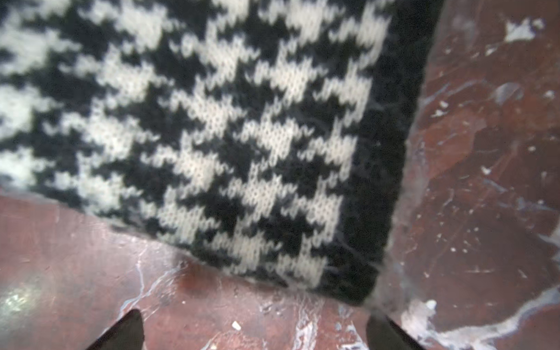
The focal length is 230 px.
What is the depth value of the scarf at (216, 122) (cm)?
8.9 centimeters.
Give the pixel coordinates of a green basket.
No green basket in this image.
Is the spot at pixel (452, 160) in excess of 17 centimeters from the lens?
No.
